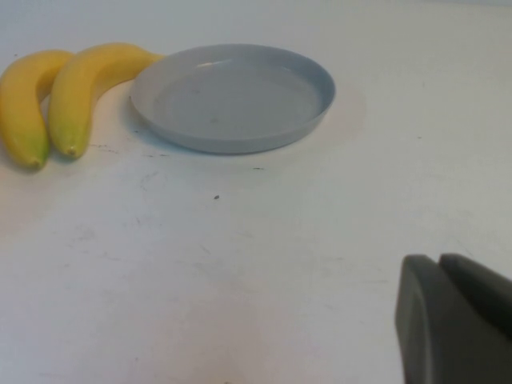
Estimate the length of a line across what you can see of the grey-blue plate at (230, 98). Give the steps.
Real span ~ 18.4 cm
Edge pixels: (131, 98), (333, 98)
Span in the image = 333 - 131 = 202 px
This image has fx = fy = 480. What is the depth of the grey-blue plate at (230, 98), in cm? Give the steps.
Depth = focal length * real span / span in the image = 480 * 18.4 / 202 = 43.7 cm
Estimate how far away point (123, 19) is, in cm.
63.3
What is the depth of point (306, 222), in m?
0.34
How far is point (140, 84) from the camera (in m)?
0.46
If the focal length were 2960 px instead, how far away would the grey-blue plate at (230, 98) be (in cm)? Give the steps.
Depth = focal length * real span / span in the image = 2960 * 18.4 / 202 = 269.6 cm
